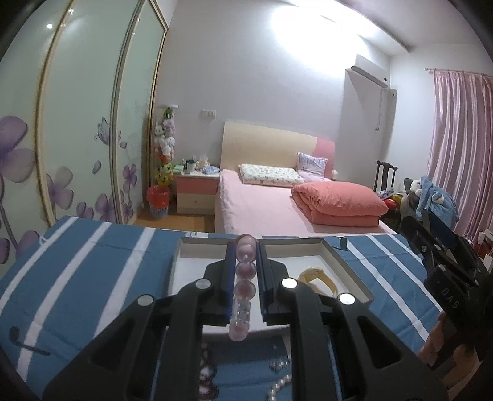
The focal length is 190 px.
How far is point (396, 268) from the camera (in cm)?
36.4
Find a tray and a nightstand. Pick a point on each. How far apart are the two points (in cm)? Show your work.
Tray: at (300, 254), depth ≈ 40.5 cm
Nightstand: at (196, 188), depth ≈ 193.0 cm
Difference in the image plane ≈ 69.3 cm
Depth difference = 193.0 − 40.5 = 152.5 cm
Straight-line distance = √(difference in the image plane² + depth difference²) = √(69.3² + 152.5²) = 167.5 cm
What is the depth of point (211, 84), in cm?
186.3
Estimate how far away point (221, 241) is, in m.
0.374
